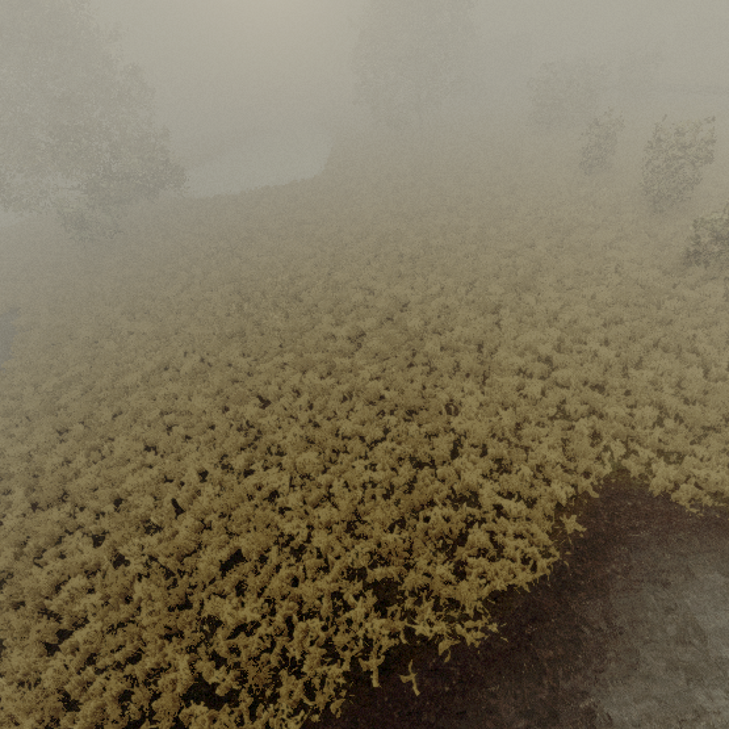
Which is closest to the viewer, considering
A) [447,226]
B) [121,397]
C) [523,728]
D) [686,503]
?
[523,728]

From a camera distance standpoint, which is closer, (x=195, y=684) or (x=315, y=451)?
(x=195, y=684)

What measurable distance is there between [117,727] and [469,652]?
6.67 metres

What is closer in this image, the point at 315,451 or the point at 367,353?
the point at 315,451

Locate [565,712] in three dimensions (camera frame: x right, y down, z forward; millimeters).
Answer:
(3364, 5814, 6928)

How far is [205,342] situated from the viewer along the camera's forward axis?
18232 mm

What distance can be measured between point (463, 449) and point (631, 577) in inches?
174

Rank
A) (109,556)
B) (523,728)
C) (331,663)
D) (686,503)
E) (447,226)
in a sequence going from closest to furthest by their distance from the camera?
(523,728), (331,663), (686,503), (109,556), (447,226)

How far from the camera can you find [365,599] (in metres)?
8.91

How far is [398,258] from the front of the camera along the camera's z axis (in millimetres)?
21366

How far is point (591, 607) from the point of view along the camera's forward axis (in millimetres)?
7997

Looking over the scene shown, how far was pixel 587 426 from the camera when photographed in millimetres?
10825

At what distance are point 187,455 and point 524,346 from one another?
11.3 metres

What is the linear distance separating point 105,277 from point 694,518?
3051 cm

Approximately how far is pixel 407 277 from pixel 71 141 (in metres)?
25.3

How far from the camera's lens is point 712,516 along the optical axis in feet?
28.9

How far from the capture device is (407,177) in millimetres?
31108

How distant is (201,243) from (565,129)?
1188 inches

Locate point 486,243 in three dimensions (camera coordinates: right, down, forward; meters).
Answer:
(6.07, -5.99, 20.71)

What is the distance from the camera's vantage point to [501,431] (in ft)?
38.1

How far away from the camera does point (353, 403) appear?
13.6m

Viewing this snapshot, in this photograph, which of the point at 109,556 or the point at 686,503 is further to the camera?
the point at 109,556

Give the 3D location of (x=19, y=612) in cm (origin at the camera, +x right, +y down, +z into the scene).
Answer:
(-769, 553, 952)
